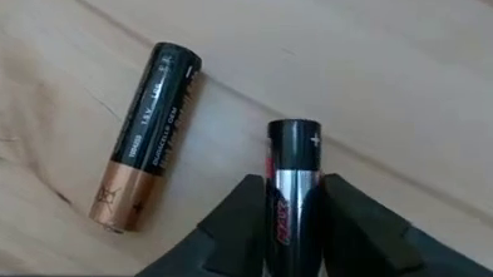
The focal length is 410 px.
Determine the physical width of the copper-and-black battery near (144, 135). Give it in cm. About 1.3cm
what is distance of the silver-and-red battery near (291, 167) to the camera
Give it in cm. About 9.4cm
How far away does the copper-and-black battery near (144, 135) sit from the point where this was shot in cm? About 10.1cm
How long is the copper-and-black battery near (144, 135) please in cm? About 4.9cm
